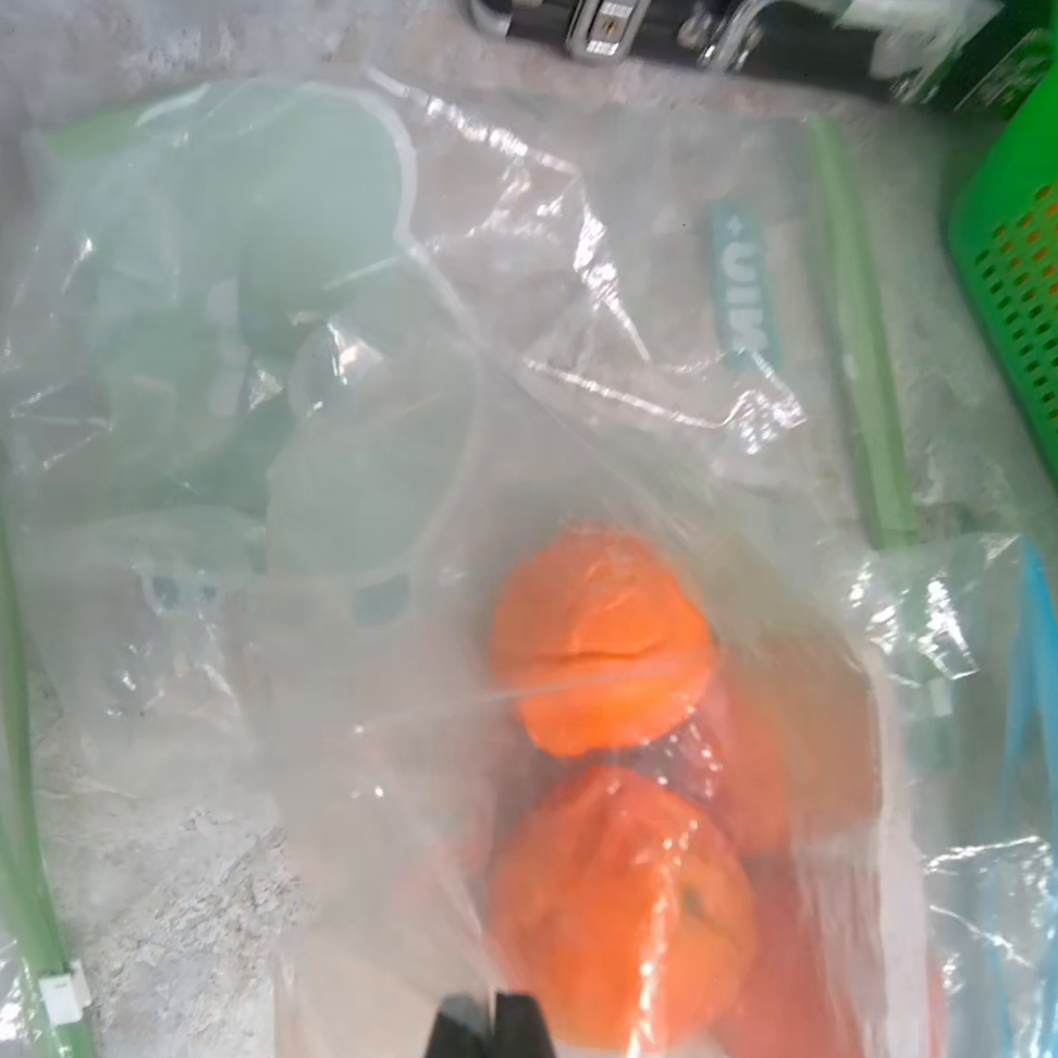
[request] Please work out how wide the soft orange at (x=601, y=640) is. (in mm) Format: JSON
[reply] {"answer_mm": 66}
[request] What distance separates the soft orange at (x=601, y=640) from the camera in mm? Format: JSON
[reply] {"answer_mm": 235}
